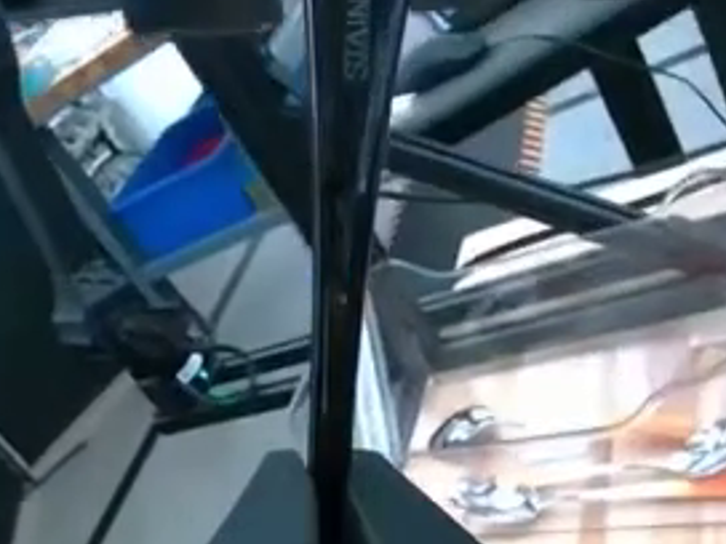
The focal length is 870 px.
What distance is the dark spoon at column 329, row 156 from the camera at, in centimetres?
8.6 centimetres.
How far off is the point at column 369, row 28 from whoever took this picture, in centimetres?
8.3 centimetres.
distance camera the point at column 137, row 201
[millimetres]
2495 millimetres.
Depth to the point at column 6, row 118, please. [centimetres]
72.8 centimetres.
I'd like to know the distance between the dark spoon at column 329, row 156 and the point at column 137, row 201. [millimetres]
2506 millimetres.
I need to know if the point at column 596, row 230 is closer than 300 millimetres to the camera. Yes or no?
No.
